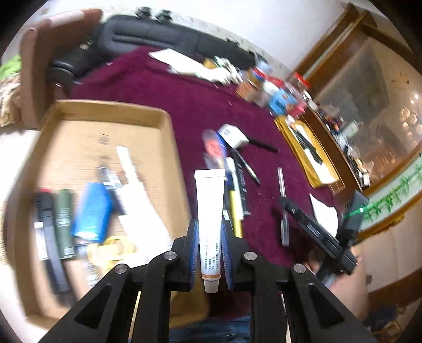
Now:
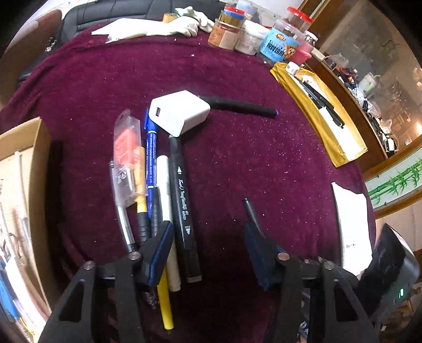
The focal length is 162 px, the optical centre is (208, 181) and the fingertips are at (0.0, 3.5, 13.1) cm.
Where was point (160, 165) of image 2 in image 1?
[230, 162]
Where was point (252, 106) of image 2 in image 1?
[265, 144]
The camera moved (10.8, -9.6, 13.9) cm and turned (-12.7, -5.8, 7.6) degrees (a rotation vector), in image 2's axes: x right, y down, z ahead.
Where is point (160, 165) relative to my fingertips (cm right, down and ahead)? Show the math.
Same point in image 1: (230, 162)
Lens distortion: small
Corrected for the turn = (230, 162) rotated by (12.7, 5.8, -7.6) degrees = (243, 119)
Disparity in x = 243 − 160 = 83 px
Pixels from centre = 243 − 208 = 35 px
Depth = (focal length × move right − pixels from centre × move ahead) ÷ disparity = (162 × 10.8 − 35 × 13.9) ÷ 83 = (1749.6 − 486.5) ÷ 83 = 1263.1 ÷ 83 = 15.2 cm
Right of the camera = (x − centre x) × depth ÷ focal length = (160 − 208) × 15.2 ÷ 162 = -4.5 cm
Down from the camera = (y − centre y) × depth ÷ focal length = (165 − 181) × 15.2 ÷ 162 = -1.5 cm
Offset = (right, down, depth) − fingertips = (-4.5, -1.5, 15.2) − (0.0, 3.5, 13.1) = (-4.5, -5.0, 2.1) cm
If I closed now, would that point be between the fingertips? no
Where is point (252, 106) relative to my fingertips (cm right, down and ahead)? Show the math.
Same point in image 1: (265, 144)
Lens distortion: too large to triangulate
Depth by eye ≈ 23.4 cm
Right of the camera ≈ 7.0 cm
Down from the camera ≈ -12.1 cm
Offset = (right, down, depth) − fingertips = (7.0, -12.1, 23.4) − (0.0, 3.5, 13.1) = (7.0, -15.6, 10.3) cm
If I closed now, would that point be between the fingertips? no
